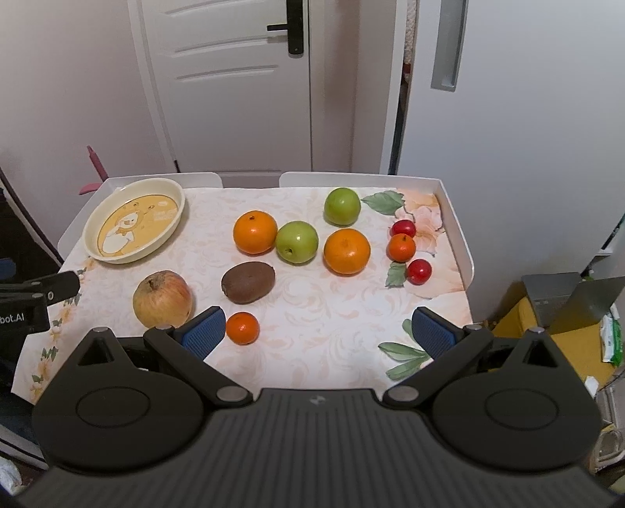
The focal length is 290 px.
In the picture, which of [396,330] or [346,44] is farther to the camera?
[346,44]

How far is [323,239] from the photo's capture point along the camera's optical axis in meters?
0.413

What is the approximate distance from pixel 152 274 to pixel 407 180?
0.401 meters

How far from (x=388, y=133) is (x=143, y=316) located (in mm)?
465

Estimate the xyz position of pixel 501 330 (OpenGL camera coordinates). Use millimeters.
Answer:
(629, -295, -809)

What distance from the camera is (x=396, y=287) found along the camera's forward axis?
35.3cm

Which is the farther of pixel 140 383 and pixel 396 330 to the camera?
pixel 396 330

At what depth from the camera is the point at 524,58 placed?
0.327 metres

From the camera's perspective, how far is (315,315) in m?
0.329

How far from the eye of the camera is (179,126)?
4.202ft

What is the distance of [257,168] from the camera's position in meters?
1.467

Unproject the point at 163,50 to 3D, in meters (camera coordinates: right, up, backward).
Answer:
(-0.694, 0.876, -0.982)

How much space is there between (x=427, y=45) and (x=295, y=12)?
82.8 cm

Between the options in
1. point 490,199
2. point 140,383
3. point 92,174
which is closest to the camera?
point 140,383

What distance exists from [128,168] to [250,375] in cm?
125.2

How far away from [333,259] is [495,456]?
320mm

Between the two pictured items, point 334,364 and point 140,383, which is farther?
point 334,364

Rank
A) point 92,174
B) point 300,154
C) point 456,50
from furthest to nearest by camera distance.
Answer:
point 300,154
point 92,174
point 456,50

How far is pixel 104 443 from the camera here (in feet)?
0.109

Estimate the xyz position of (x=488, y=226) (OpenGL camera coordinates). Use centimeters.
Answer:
(42.2, 4.1, -62.2)

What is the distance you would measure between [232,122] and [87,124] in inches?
27.25

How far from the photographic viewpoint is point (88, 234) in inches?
15.16

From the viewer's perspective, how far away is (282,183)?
0.480 metres
